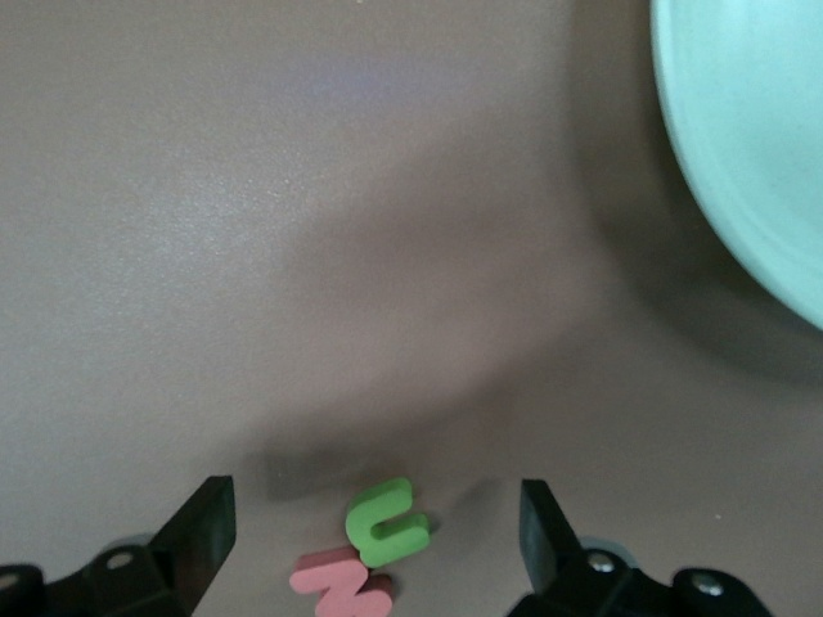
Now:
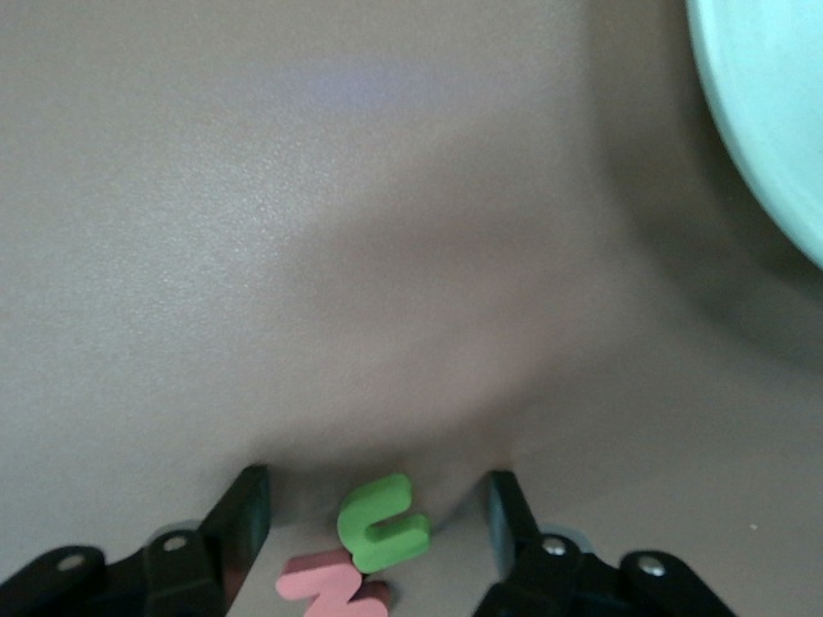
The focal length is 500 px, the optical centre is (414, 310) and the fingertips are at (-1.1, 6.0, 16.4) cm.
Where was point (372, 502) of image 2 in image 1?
[377, 503]
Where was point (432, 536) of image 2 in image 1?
[432, 533]
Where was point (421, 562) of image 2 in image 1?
[421, 556]
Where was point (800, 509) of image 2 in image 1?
[759, 500]
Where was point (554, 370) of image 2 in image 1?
[530, 363]
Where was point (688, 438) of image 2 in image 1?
[657, 436]
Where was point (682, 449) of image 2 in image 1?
[652, 446]
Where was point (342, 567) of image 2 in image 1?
[350, 563]
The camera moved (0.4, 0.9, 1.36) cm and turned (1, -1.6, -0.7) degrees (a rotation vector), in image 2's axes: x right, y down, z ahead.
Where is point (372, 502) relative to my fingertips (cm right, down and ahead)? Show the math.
Match in image 1: (377, 503)
Lens distortion: small
Without the rotation = (377, 503) rotated by (-1, 1.6, 0.7) degrees = (388, 512)
Parallax in x = 388 - 372 = 16 px
Pixels from centre = 388 - 414 = -26 px
Depth = (focal length × move right - pixels from centre × move ahead) / parallax = (500 × 0.4 - (-26) × 1.36) / 16 = (200 - (-35.36)) / 16 = 235.36 / 16 = 14.7 cm
Right of the camera = (x - centre x) × depth / focal length = (372 - 414) × 14.7 / 500 = -1.2 cm
Down from the camera = (y - centre y) × depth / focal length = (502 - 310) × 14.7 / 500 = 5.6 cm
From the fingertips = (right, down, depth) - fingertips = (-1.2, 5.6, 14.7) - (-1.1, 6.0, 16.4) = (-0.1, -0.4, -1.7) cm
If I closed now, would that point be between the fingertips? yes
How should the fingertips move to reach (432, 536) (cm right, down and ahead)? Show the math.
Match in image 1: (432, 533)
Lens distortion: small
Without the rotation = (432, 533) rotated by (-1, 1.6, 0.7) degrees = (443, 544)
Parallax in x = 443 - 432 = 11 px
Pixels from centre = 443 - 414 = 29 px
Depth = (focal length × move right - pixels from centre × move ahead) / parallax = (500 × 0.4 - 29 × 1.36) / 11 = (200 - 39.44) / 11 = 160.56 / 11 = 14.6 cm
Right of the camera = (x - centre x) × depth / focal length = (432 - 414) × 14.6 / 500 = 0.5 cm
Down from the camera = (y - centre y) × depth / focal length = (536 - 310) × 14.6 / 500 = 6.6 cm
From the fingertips = (right, down, depth) - fingertips = (0.5, 6.6, 14.6) - (-1.1, 6.0, 16.4) = (1.6, 0.6, -1.8) cm
If I closed now, would that point be between the fingertips? yes
